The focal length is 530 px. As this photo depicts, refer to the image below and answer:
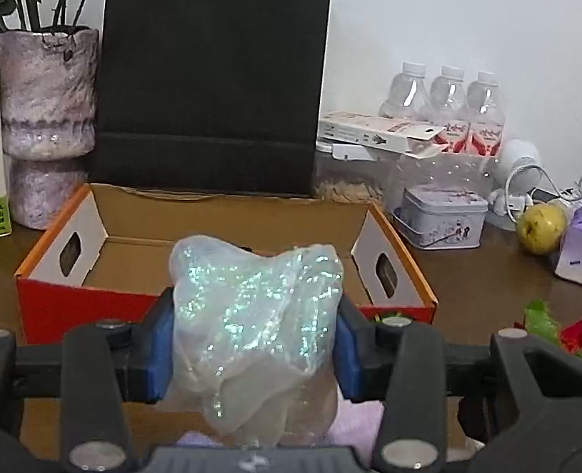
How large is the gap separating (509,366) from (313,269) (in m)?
0.061

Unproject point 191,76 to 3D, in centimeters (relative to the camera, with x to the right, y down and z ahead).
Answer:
(-11.0, -17.5, 56.0)

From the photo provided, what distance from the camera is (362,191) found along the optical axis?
665mm

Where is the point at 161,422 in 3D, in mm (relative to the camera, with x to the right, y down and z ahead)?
(-87, 132, 348)

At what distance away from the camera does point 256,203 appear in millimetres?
589

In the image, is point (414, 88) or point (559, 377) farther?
point (414, 88)

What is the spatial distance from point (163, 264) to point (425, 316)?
0.290 m

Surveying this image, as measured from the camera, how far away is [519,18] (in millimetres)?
703

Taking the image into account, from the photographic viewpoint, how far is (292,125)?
0.594 metres

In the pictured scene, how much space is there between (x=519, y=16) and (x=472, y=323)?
48.2cm

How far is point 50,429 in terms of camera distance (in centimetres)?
31.8

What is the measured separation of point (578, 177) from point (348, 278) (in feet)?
1.727

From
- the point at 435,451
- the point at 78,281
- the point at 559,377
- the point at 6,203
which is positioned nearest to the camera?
the point at 435,451

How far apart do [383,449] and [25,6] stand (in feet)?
1.942

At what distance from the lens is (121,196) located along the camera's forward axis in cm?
56.9

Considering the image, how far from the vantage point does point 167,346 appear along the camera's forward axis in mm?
119

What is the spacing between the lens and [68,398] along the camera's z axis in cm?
7.4

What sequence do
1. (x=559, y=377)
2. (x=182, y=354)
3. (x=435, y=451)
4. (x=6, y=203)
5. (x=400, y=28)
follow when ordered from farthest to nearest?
(x=400, y=28) > (x=6, y=203) > (x=182, y=354) > (x=559, y=377) > (x=435, y=451)

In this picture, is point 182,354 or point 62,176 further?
point 62,176

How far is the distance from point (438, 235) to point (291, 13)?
1.083 ft

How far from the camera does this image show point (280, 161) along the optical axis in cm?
61.1

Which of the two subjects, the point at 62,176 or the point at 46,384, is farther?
the point at 62,176

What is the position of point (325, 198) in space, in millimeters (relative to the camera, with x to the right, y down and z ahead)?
(42, -46, 649)
